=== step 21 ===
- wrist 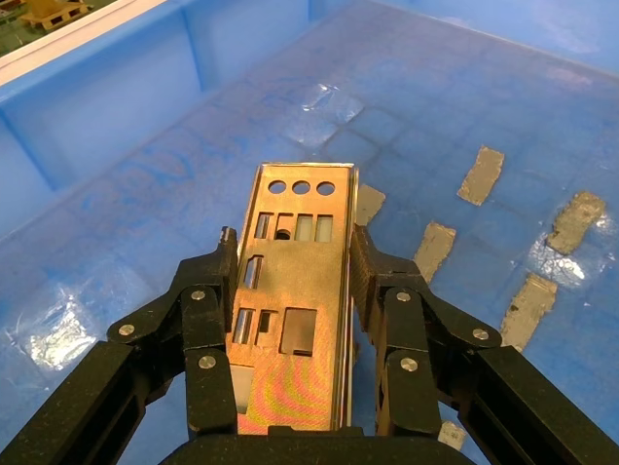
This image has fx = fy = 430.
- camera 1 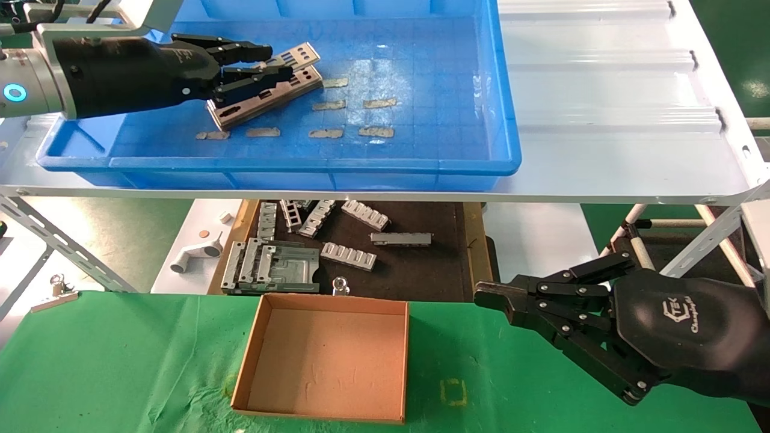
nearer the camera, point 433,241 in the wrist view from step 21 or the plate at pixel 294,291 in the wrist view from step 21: The plate at pixel 294,291 in the wrist view from step 21.
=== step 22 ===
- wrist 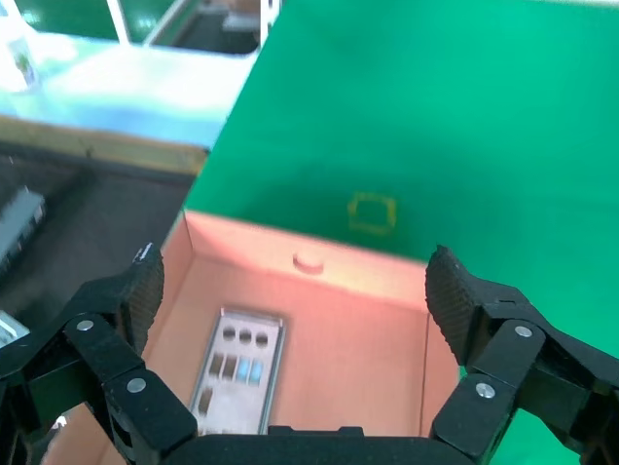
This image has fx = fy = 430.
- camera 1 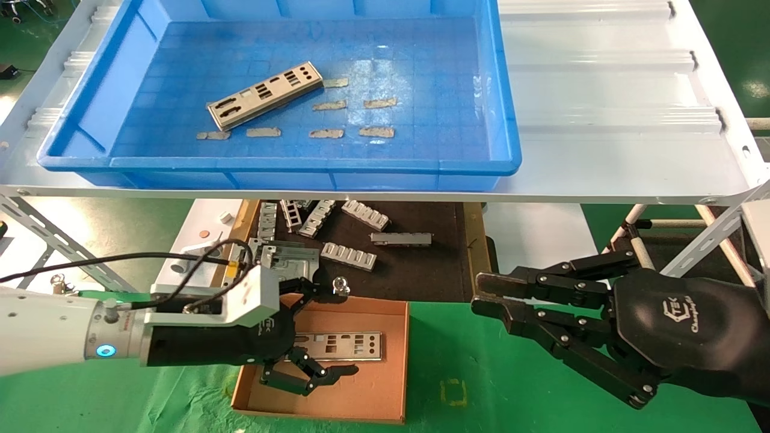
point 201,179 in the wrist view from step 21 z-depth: 26.2 cm.
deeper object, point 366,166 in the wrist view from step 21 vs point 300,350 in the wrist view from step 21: Point 366,166 in the wrist view from step 21.
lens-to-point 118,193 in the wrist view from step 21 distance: 25.7 cm.
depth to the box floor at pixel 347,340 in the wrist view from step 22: 31.1 cm.
